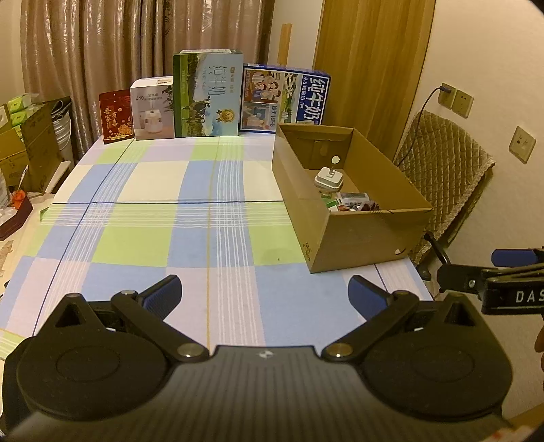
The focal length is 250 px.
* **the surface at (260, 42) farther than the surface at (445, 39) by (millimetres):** 723
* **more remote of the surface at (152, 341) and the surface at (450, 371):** surface at (152, 341)
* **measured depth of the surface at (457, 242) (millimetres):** 765
